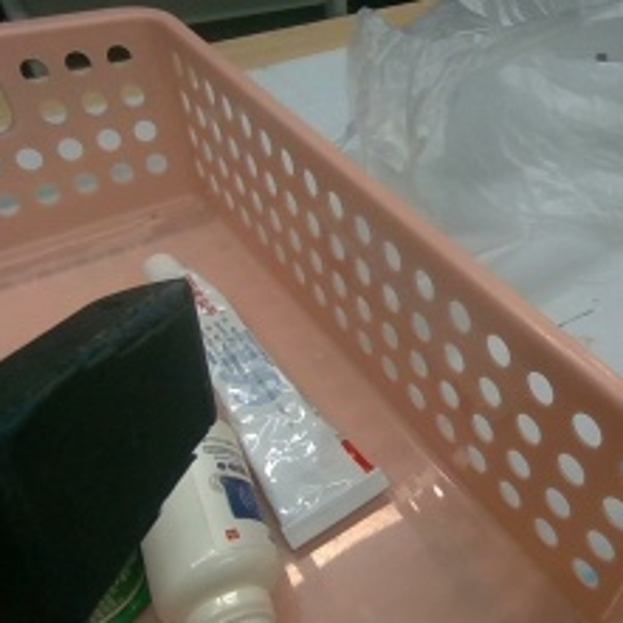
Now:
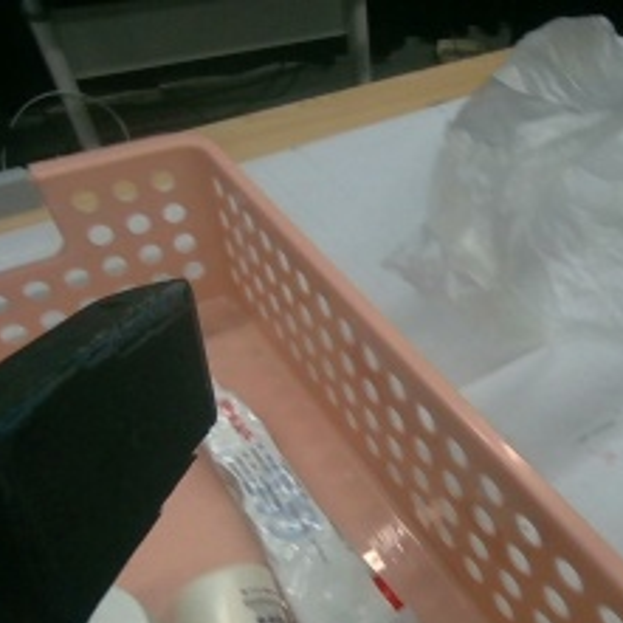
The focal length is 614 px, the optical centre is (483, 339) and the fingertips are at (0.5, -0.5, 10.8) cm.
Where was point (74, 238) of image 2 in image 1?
[24, 114]
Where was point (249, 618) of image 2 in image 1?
[208, 463]
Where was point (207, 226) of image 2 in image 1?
[168, 112]
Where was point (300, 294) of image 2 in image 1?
[284, 180]
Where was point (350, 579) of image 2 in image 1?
[318, 441]
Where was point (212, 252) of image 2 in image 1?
[175, 142]
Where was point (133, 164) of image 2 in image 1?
[86, 34]
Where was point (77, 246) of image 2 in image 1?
[28, 124]
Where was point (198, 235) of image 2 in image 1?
[159, 122]
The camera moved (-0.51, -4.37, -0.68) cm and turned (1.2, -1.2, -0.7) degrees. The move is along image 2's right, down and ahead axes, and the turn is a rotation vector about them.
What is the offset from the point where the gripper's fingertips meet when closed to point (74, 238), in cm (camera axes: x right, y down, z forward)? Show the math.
Match in image 1: (24, 114)
Lens distortion: small
Without the rotation = (24, 114) rotated by (-1.2, 1.2, 0.7) degrees = (50, 126)
Shift in y = 126 - 238 = -112 px
Pixels from centre = 126 - 339 = -213 px
Depth = (focal length · move down - pixels from centre · move ahead) / shift = (614 · (-4.37) - (-213) · (-0.68)) / (-112) = (-2683.18 - 144.84) / (-112) = -2828.02 / (-112) = 25.3 cm
Right of the camera = (x - centre x) · depth / focal length = (74 - 483) · 25.3 / 614 = -16.9 cm
Down from the camera = (y - centre y) · depth / focal length = (238 - 339) · 25.3 / 614 = -4.2 cm
From the fingertips = (right, down, depth) - fingertips = (-16.9, -4.2, 25.3) - (0.5, -0.5, 10.8) = (-17.4, -3.7, 14.5) cm
Between the fingers? no
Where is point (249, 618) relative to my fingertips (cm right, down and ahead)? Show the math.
Match in image 1: (208, 463)
Lens distortion: small
Without the rotation = (208, 463) rotated by (-1.2, 1.2, 0.7) degrees = (221, 472)
Shift in y = 472 - 618 = -146 px
Pixels from centre = 472 - 339 = 133 px
Depth = (focal length · move down - pixels from centre · move ahead) / shift = (614 · (-4.37) - 133 · (-0.68)) / (-146) = (-2683.18 - (-90.44)) / (-146) = -2592.74 / (-146) = 17.8 cm
Right of the camera = (x - centre x) · depth / focal length = (249 - 483) · 17.8 / 614 = -6.8 cm
Down from the camera = (y - centre y) · depth / focal length = (618 - 339) · 17.8 / 614 = 8.1 cm
From the fingertips = (right, down, depth) - fingertips = (-6.8, 8.1, 17.8) - (0.5, -0.5, 10.8) = (-7.3, 8.6, 7.0) cm
Between the fingers? no
